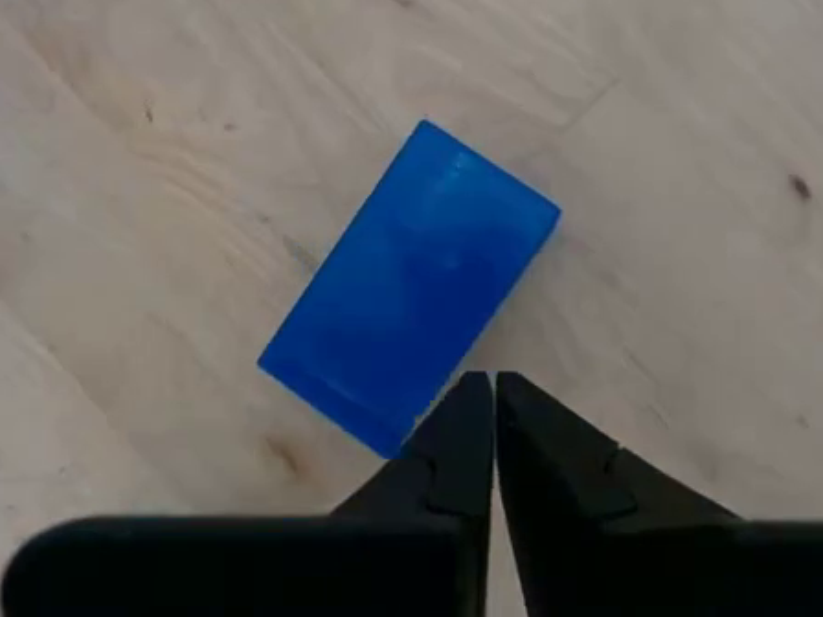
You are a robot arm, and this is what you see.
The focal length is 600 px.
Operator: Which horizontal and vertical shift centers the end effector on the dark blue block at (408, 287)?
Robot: left: 1.5 cm, up: 1.6 cm
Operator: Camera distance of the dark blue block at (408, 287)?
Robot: approximately 11.8 cm
